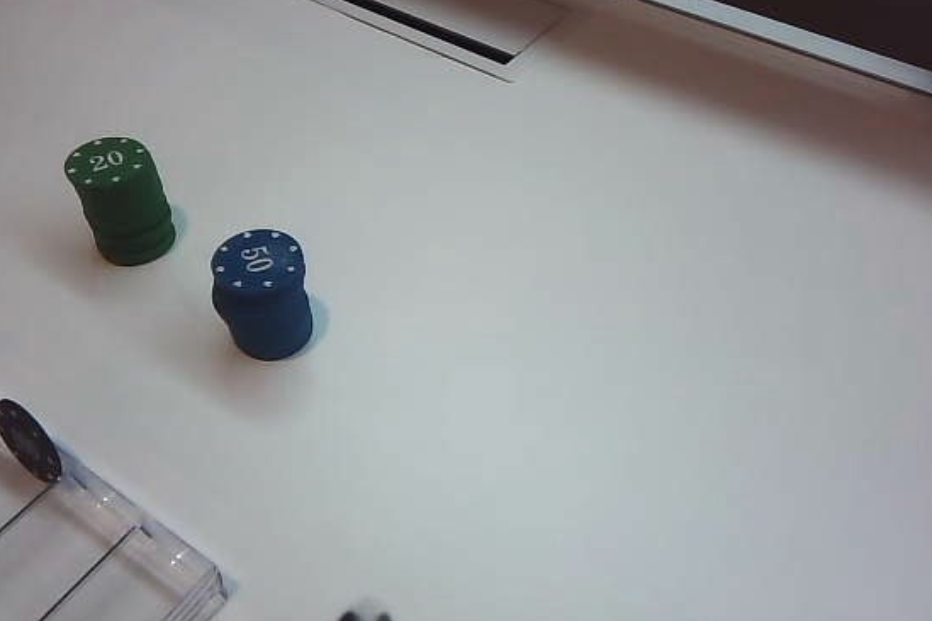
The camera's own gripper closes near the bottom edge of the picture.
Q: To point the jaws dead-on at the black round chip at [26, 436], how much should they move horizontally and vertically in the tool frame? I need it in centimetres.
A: Move 16 centimetres left and 12 centimetres down.
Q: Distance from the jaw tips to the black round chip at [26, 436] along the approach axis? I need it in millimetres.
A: I'd say 170 millimetres.
